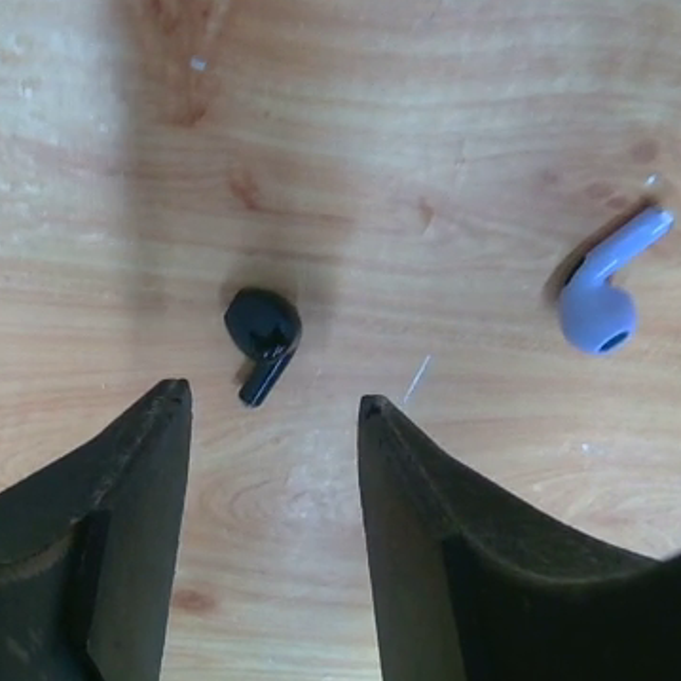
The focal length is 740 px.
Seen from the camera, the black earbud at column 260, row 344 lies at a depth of 0.16 meters.
